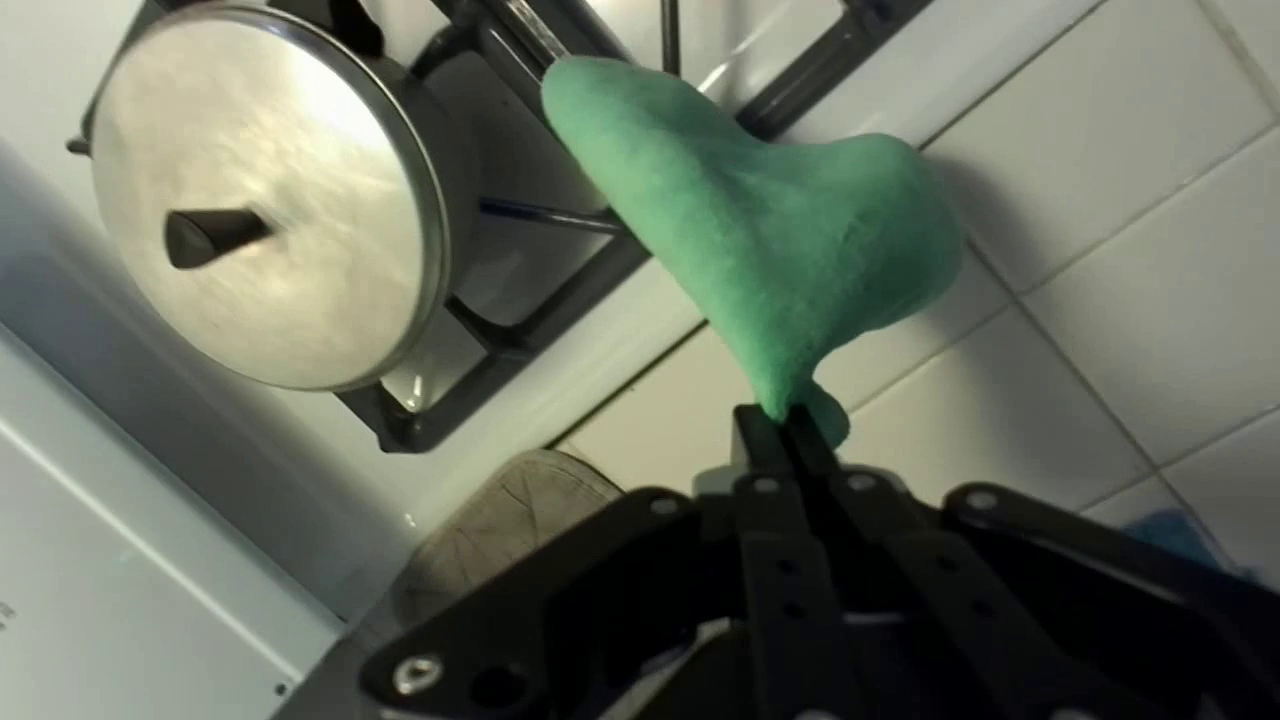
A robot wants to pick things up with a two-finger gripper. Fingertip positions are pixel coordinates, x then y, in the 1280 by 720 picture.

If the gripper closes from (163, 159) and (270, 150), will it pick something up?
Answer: No

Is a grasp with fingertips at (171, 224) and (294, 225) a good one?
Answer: Yes

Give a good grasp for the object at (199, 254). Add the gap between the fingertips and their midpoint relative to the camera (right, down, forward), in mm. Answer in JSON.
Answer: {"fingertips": [[207, 172], [255, 276]], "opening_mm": 42, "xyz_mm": [-162, -55, 288]}

